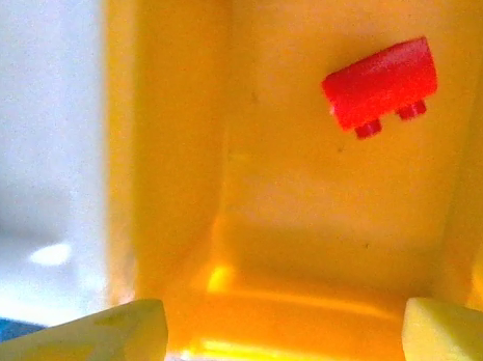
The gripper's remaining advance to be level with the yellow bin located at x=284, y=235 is 8.3 cm.
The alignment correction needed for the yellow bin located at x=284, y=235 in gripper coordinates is 0.1 cm to the right and 3.6 cm down.
